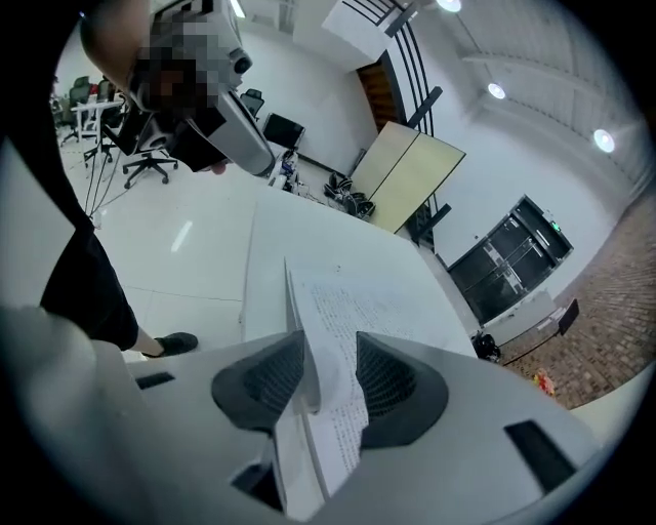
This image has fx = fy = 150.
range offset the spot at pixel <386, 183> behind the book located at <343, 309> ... 2.2 metres
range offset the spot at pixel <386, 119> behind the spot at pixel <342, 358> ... 2.7 metres
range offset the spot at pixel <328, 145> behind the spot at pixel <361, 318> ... 3.4 metres
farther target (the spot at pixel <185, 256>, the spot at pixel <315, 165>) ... the spot at pixel <315, 165>
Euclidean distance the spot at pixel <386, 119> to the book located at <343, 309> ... 4.6 metres
